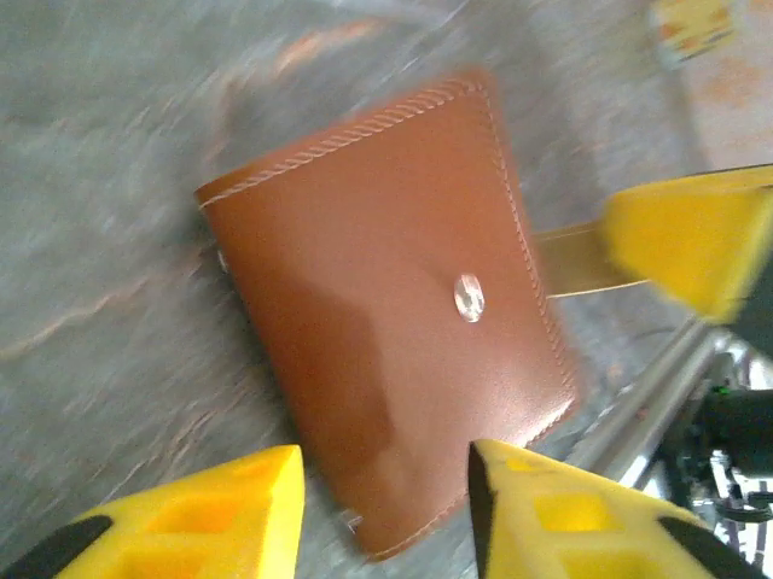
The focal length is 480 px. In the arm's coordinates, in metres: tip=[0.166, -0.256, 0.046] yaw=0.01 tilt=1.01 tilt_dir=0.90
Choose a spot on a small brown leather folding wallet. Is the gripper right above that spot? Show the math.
Small brown leather folding wallet: at (387, 302)
Where the gripper would land: (302, 458)
Offset right in the image ≈ 0.011 m
Offset up in the image ≈ 0.037 m
Image right, in the arm's axes = (cos(yaw), sin(yaw)) = (cos(0.01), sin(0.01)) = (1.000, 0.010)
Image up, in the arm's axes = (-sin(yaw), cos(yaw)) = (-0.010, 1.000)
Move = offset right × image right + offset up × image up = 0.011 × (1.000, 0.010) + 0.037 × (-0.010, 1.000) = (0.011, 0.037) m
Goal = tip + move = (0.166, -0.256) + (0.011, 0.037) = (0.177, -0.219) m
Length of the move = √(0.011² + 0.037²) = 0.039 m
Lined up (within 0.02 m)? 0.039 ≥ 0.02, so no
